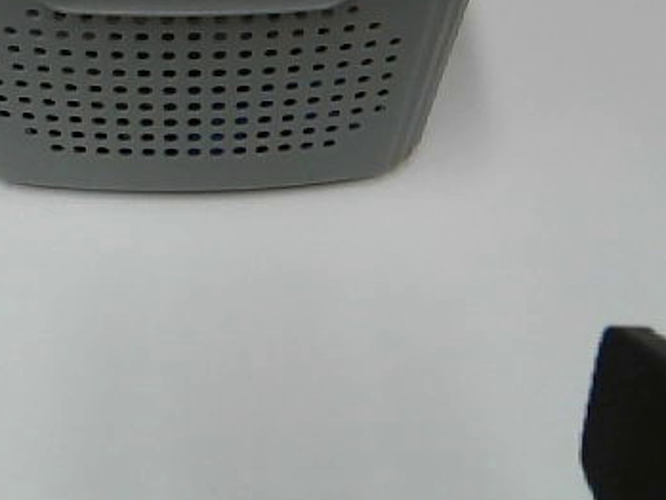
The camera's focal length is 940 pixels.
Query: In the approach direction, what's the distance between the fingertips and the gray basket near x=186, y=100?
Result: Close to 27.0cm.
